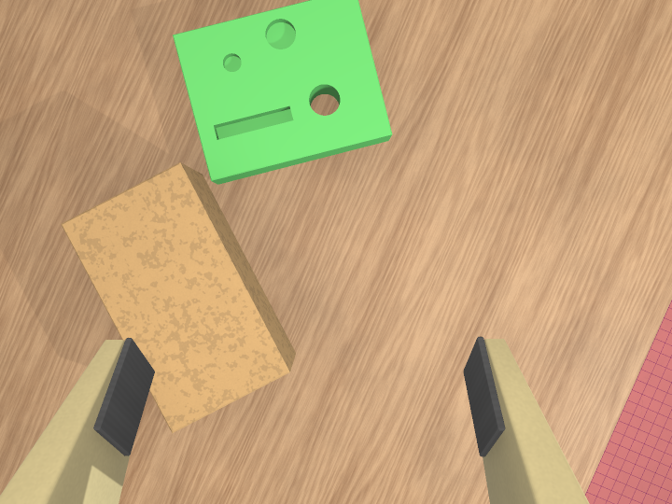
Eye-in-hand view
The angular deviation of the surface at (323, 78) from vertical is 90 deg.
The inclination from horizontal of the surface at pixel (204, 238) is 0 deg.
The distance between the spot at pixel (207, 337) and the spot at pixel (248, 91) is 0.12 m.
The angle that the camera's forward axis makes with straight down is 1 deg.
